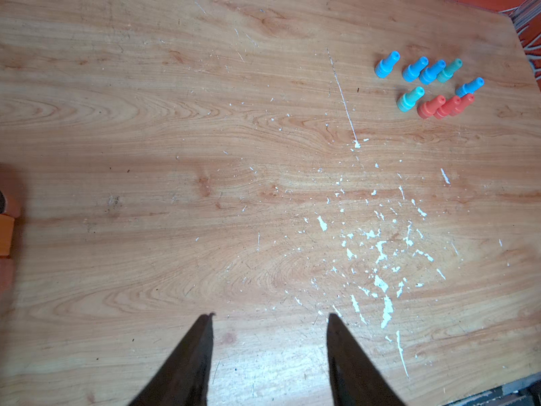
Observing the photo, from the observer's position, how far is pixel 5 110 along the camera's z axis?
24.8cm

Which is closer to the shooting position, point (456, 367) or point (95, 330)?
point (95, 330)

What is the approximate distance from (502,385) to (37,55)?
2.424ft

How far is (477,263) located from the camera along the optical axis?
0.370 meters

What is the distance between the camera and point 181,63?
1.037 ft

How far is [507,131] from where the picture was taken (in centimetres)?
47.2

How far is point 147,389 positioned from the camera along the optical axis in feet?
0.200

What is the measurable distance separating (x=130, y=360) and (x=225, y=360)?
0.095 meters

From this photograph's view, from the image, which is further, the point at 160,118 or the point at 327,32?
the point at 327,32

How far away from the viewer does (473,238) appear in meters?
0.380

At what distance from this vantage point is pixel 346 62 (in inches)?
15.76

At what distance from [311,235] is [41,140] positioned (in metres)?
0.337

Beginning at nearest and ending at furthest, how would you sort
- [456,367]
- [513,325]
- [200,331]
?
[200,331]
[456,367]
[513,325]

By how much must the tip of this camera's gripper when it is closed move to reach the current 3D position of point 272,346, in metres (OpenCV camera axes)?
(0.004, 0.106, 0.169)

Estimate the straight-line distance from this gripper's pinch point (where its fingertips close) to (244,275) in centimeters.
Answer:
18.4

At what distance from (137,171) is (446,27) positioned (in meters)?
0.687

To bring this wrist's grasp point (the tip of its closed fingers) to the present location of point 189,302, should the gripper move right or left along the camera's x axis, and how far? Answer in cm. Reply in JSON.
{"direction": "left", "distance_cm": 8.9}

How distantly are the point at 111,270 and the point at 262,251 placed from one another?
0.166 meters

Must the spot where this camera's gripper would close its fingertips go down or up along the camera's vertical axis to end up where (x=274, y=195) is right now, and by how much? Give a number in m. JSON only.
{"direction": "up", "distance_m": 0.058}

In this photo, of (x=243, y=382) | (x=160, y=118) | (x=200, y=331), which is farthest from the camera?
(x=160, y=118)

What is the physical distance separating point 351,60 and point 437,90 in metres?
0.189

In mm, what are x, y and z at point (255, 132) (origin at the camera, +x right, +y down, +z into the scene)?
(-22, -94, 322)

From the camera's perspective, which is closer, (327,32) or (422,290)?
(422,290)

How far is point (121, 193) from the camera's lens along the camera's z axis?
260 mm

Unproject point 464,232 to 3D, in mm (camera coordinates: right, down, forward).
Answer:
(318, 45, 379)

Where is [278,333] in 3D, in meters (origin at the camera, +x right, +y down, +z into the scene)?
(0.009, 0.142, 0.270)

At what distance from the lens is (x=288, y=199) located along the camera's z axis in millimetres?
312
